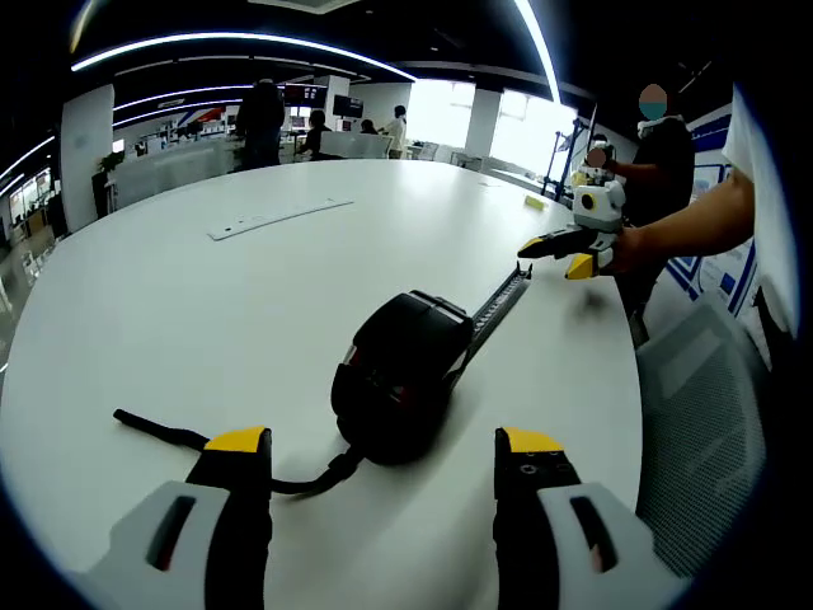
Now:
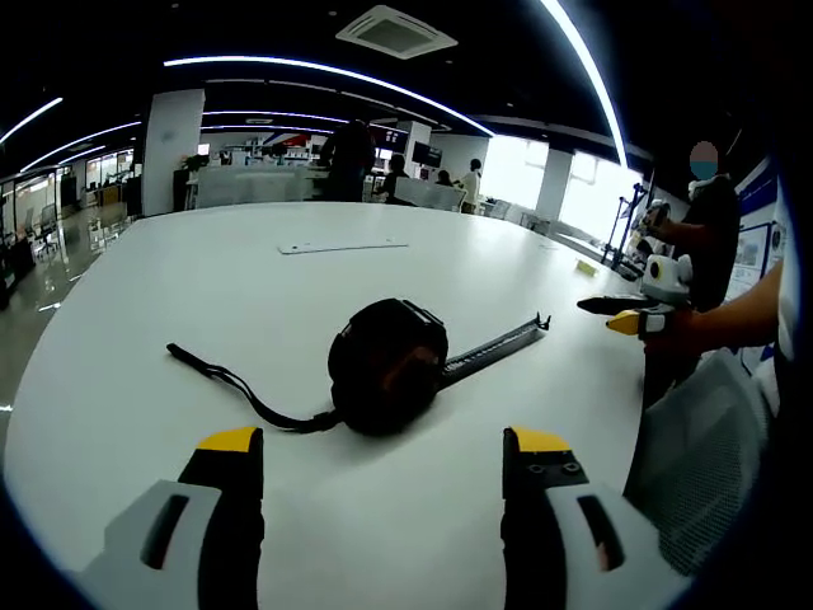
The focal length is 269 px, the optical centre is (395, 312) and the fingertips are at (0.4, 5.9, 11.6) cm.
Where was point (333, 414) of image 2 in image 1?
[349, 454]
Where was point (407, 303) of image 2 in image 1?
[418, 295]
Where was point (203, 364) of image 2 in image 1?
[162, 428]
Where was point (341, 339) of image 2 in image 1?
[344, 368]
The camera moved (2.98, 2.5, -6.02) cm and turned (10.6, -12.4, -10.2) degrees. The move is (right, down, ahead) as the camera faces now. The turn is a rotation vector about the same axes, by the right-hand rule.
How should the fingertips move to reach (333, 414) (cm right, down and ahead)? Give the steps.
Match in image 1: (349, 454)
Lens distortion: large, but it has little effect on this depth
Without the rotation = (349, 454) rotated by (-10.6, 12.4, 10.2) degrees = (374, 514)
Disparity in y = 514 - 414 = 100 px
Pixels from centre = 514 - 312 = 202 px
Depth = (focal length · move down - pixels from centre · move ahead) / disparity = (269 · 2.5 - 202 · (-6.02)) / 100 = (672.5 - (-1216.04)) / 100 = 1888.54 / 100 = 18.9 cm
Right of the camera ≈ -4.7 cm
Down from the camera ≈ 7.8 cm
Offset = (right, down, depth) - fingertips = (-4.7, 7.8, 18.9) - (0.4, 5.9, 11.6) = (-5.1, 1.9, 7.3) cm
If I closed now, would that point be between the fingertips? no
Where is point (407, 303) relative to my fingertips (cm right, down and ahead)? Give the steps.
Match in image 1: (418, 295)
Lens distortion: small
Without the rotation = (418, 295) rotated by (-10.6, 12.4, 10.2) degrees = (477, 355)
Disparity in x = 477 - 407 = 70 px
Pixels from centre = 477 - 395 = 82 px
Depth = (focal length · move right - pixels from centre · move ahead) / disparity = (269 · 2.98 - 82 · (-6.02)) / 70 = (801.62 - (-493.64)) / 70 = 1295.26 / 70 = 18.5 cm
Right of the camera = (x - centre x) · depth / focal length = (407 - 395) · 18.5 / 269 = 0.8 cm
Down from the camera = (y - centre y) · depth / focal length = (303 - 312) · 18.5 / 269 = -0.6 cm
Offset = (right, down, depth) - fingertips = (0.8, -0.6, 18.5) - (0.4, 5.9, 11.6) = (0.4, -6.5, 6.9) cm
If I closed now, would that point be between the fingertips? no
